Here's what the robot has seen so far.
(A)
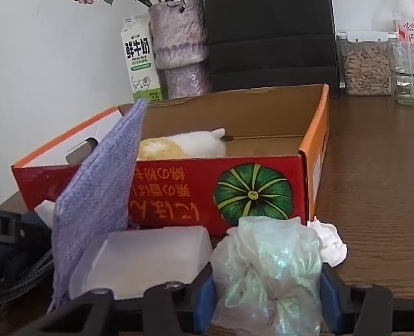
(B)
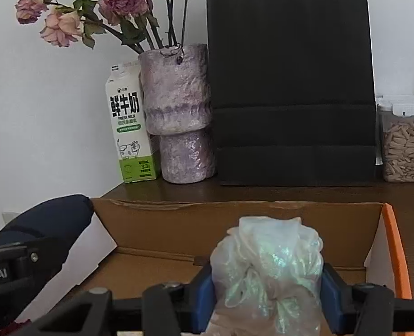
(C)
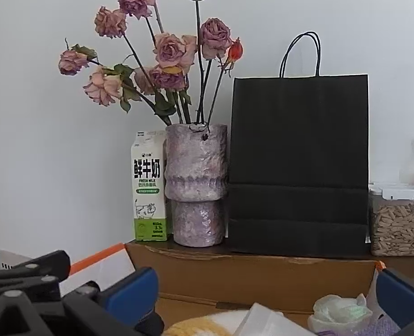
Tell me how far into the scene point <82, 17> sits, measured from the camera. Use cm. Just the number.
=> 87.4
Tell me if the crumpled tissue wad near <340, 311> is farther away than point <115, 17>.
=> nope
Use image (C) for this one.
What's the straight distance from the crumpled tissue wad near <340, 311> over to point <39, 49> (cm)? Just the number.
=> 109.0
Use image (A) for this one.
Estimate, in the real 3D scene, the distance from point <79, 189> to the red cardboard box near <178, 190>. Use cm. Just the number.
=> 9.5
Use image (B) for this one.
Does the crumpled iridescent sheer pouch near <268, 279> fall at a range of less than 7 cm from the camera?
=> nope
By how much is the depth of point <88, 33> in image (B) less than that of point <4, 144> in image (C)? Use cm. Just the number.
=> 51.2
